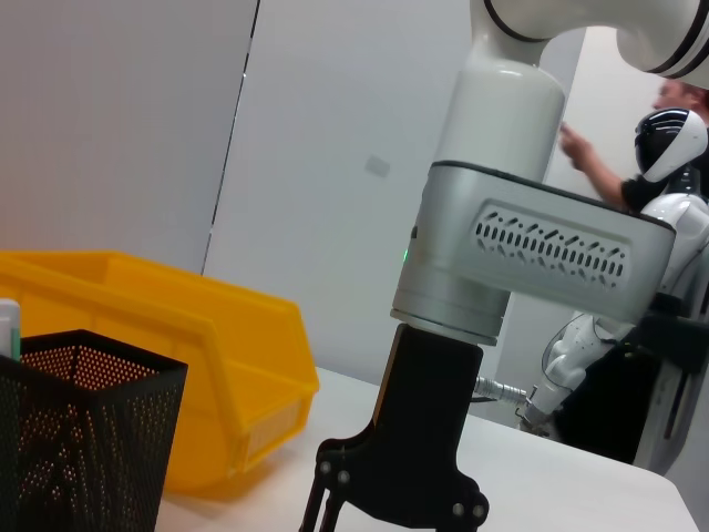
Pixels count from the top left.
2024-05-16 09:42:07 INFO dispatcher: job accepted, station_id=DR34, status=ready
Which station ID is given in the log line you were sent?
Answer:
DR34
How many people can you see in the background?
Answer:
One person
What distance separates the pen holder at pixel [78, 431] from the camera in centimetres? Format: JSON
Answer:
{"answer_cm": 29.3}
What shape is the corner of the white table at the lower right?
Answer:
Rounded
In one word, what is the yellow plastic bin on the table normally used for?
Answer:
Storage
